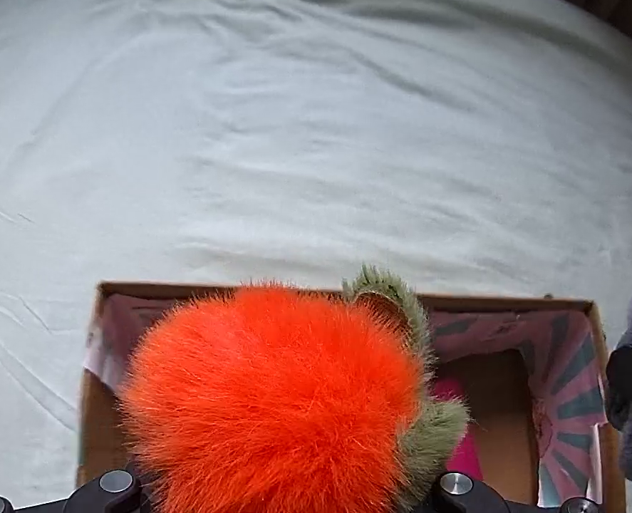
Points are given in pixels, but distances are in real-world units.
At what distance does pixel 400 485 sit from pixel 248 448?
2.9 centimetres

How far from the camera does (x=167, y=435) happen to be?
0.074 m

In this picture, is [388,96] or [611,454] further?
[388,96]

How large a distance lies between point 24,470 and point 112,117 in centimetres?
31.7

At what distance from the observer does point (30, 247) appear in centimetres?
30.2

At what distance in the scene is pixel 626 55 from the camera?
0.574 meters

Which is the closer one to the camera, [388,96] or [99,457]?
[99,457]

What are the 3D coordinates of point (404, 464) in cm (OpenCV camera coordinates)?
(1.7, 3.9, 7.4)

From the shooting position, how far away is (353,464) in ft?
0.233

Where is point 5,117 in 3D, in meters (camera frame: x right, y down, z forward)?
(-0.317, -0.152, 0.355)

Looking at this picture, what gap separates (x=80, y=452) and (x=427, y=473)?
0.164 meters

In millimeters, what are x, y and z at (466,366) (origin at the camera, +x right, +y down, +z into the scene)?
(118, 83, 319)

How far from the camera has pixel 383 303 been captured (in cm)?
11.6

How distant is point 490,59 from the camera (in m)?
0.506

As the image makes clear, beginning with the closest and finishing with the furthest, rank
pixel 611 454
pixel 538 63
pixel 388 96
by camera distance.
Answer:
pixel 611 454 → pixel 388 96 → pixel 538 63

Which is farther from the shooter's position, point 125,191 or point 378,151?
point 378,151

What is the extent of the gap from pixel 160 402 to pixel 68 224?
11.77 inches

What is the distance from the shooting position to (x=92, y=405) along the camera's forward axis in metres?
0.181

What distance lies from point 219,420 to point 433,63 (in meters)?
0.506

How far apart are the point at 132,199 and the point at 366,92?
25.6 cm

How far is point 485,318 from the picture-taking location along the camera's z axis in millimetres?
252

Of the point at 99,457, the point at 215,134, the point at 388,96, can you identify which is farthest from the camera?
the point at 388,96

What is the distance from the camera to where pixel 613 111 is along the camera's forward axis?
52.3 centimetres
